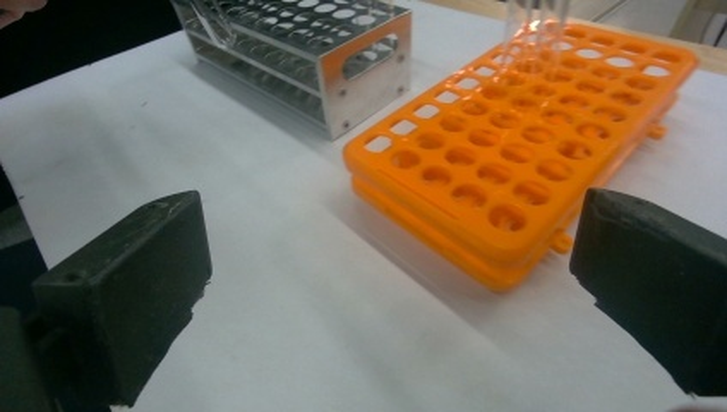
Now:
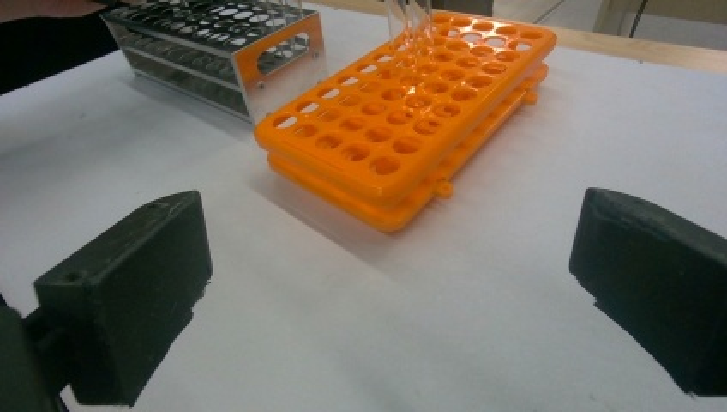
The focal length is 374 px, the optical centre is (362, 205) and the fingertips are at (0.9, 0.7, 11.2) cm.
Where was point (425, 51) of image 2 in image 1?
[534, 67]
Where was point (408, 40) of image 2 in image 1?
[510, 49]
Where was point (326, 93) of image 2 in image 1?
[421, 110]
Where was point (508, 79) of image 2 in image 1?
[648, 114]
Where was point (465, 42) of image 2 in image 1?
[582, 58]
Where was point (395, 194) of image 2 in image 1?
[520, 256]
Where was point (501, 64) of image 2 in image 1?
[635, 92]
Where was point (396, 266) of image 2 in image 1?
[504, 332]
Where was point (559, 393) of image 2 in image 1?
out of view
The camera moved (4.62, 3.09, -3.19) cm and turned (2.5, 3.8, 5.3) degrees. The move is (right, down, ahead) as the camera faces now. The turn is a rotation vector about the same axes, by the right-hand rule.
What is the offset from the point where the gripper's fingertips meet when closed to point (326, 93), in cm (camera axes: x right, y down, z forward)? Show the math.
In image 1: (421, 110)
Lens distortion: small
Without the rotation = (421, 110) rotated by (-2.5, -3.8, -5.3) degrees = (387, 124)
Disparity in x = 387 - 326 = 61 px
Pixels from centre = 387 - 362 = 25 px
Depth = (focal length * move right - pixels from centre * move ahead) / disparity = (374 * 4.62 - 25 * (-3.19)) / 61 = (1727.88 - (-79.75)) / 61 = 1807.63 / 61 = 29.6 cm
Right of the camera = (x - centre x) * depth / focal length = (326 - 362) * 29.6 / 374 = -2.8 cm
Down from the camera = (y - centre y) * depth / focal length = (93 - 205) * 29.6 / 374 = -8.9 cm
Offset = (right, down, depth) - fingertips = (-2.8, -8.9, 29.6) - (0.9, 0.7, 11.2) = (-3.7, -9.6, 18.4) cm
Between the fingers? no
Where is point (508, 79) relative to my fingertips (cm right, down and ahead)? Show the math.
In image 1: (648, 114)
Lens distortion: small
Without the rotation = (648, 114) rotated by (-2.5, -3.8, -5.3) degrees = (600, 111)
Disparity in x = 600 - 508 = 92 px
Pixels from centre = 600 - 362 = 238 px
Depth = (focal length * move right - pixels from centre * move ahead) / disparity = (374 * 4.62 - 238 * (-3.19)) / 92 = (1727.88 - (-759.22)) / 92 = 2487.1 / 92 = 27.0 cm
Right of the camera = (x - centre x) * depth / focal length = (508 - 362) * 27.0 / 374 = 10.5 cm
Down from the camera = (y - centre y) * depth / focal length = (79 - 205) * 27.0 / 374 = -9.1 cm
Offset = (right, down, depth) - fingertips = (10.5, -9.1, 27.0) - (0.9, 0.7, 11.2) = (9.6, -9.8, 15.8) cm
Between the fingers? no
